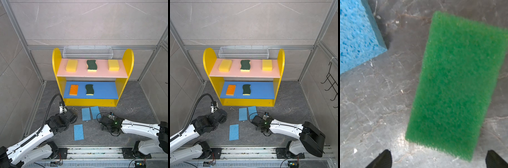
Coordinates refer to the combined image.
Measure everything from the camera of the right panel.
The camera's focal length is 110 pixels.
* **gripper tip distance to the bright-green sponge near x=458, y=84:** 6.0cm
